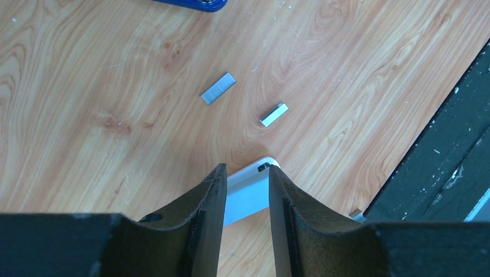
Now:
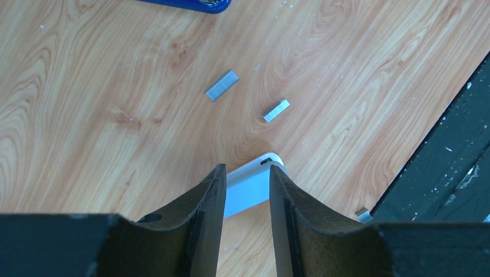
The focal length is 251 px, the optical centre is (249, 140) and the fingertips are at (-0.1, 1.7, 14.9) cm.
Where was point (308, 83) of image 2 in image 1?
[305, 86]
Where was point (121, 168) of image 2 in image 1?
[109, 175]
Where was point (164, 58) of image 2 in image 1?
[156, 58]
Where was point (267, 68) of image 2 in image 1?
[265, 70]
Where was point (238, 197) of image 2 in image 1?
[235, 204]
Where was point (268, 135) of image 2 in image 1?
[265, 139]
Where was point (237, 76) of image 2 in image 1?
[234, 79]
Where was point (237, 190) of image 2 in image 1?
[235, 197]
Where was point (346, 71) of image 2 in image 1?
[344, 74]
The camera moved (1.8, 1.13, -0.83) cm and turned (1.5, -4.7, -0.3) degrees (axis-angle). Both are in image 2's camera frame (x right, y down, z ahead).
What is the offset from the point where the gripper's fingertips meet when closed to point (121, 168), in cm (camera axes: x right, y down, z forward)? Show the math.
Same point in image 1: (109, 175)
Lens distortion: small
With the camera's turn undone = (109, 175) rotated by (-1.5, 4.7, 0.3) degrees = (134, 180)
Disparity in x = 134 - 121 = 13 px
Pixels from centre = 134 - 249 = -115 px
Depth = (focal length * move right - pixels from centre * move ahead) / disparity = (251 * 1.8 - (-115) * (-0.83)) / 13 = (451.8 - 95.45) / 13 = 356.35 / 13 = 27.4 cm
Right of the camera ≈ -14.1 cm
Down from the camera ≈ 3.0 cm
Offset = (right, down, depth) - fingertips = (-14.1, 3.0, 27.4) - (-0.1, 1.7, 14.9) = (-14.0, 1.3, 12.5) cm
If I closed now, would that point be between the fingertips? no
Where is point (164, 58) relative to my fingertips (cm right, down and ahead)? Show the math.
Same point in image 1: (156, 58)
Lens distortion: small
With the camera's turn undone = (156, 58) rotated by (-1.5, 4.7, 0.3) degrees = (180, 67)
Disparity in x = 180 - 164 = 16 px
Pixels from centre = 180 - 249 = -69 px
Depth = (focal length * move right - pixels from centre * move ahead) / disparity = (251 * 1.8 - (-69) * (-0.83)) / 16 = (451.8 - 57.27) / 16 = 394.53 / 16 = 24.7 cm
Right of the camera = (x - centre x) * depth / focal length = (164 - 249) * 24.7 / 251 = -8.4 cm
Down from the camera = (y - centre y) * depth / focal length = (58 - 140) * 24.7 / 251 = -8.1 cm
Offset = (right, down, depth) - fingertips = (-8.4, -8.1, 24.7) - (-0.1, 1.7, 14.9) = (-8.3, -9.8, 9.8) cm
If I closed now, would that point be between the fingertips? no
